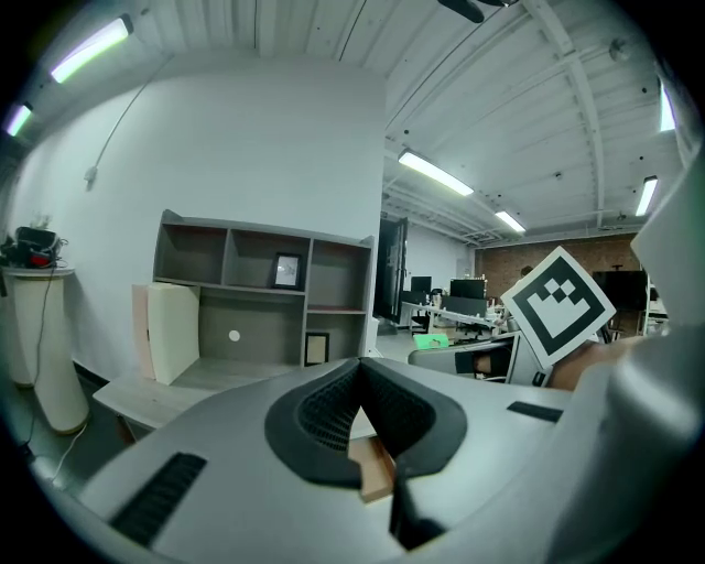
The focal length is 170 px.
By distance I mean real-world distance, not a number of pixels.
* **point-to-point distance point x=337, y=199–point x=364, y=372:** 0.81 meters
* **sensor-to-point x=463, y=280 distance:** 2.38 meters
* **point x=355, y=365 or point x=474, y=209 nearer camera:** Point x=355, y=365
